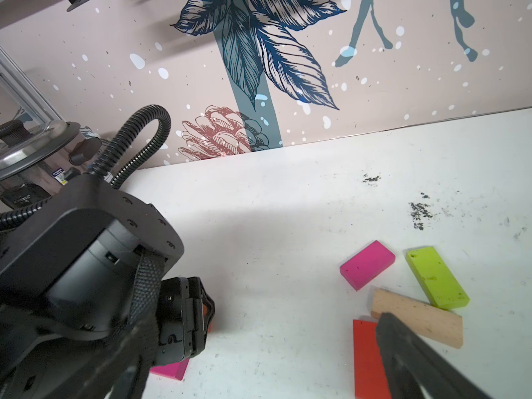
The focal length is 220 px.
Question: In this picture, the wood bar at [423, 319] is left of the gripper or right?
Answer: Right

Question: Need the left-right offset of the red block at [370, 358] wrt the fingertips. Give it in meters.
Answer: Right 0.095 meters

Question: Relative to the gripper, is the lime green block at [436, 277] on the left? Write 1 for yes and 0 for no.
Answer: 0

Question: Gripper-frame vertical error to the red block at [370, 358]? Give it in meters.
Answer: Down 0.129 meters

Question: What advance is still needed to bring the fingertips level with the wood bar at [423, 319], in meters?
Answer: 0.082 meters

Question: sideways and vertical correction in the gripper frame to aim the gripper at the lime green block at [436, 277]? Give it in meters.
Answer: Right 0.178 meters, down 0.089 meters

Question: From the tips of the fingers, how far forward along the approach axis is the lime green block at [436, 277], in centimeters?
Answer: 11.6 centimeters

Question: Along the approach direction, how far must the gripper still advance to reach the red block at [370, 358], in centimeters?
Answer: 6.1 centimeters

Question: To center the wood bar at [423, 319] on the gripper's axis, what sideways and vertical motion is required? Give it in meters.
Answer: Right 0.149 meters, down 0.106 meters

